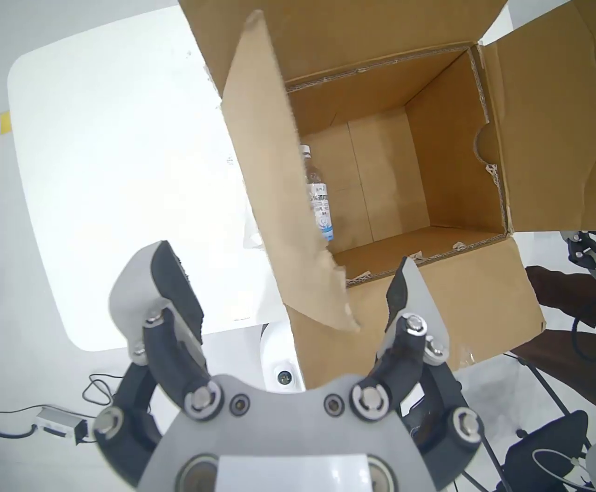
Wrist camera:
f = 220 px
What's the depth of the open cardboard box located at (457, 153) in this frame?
The distance between the lens and the open cardboard box located at (457, 153) is 31.2cm.
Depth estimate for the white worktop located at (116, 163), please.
Relative to the camera, the white worktop located at (116, 163) sits at a depth of 38.3cm.
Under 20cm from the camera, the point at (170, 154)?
no
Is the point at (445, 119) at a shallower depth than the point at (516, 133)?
no
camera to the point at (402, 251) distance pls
Seen from the camera, the point at (402, 251) lies at a depth of 32.1cm.
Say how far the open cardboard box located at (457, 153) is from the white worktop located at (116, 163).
The straight-line distance between the open cardboard box located at (457, 153) and the white worktop located at (116, 163) is 56.0cm.
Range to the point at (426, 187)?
Looking through the camera, the point at (426, 187) is about 39.7cm away.
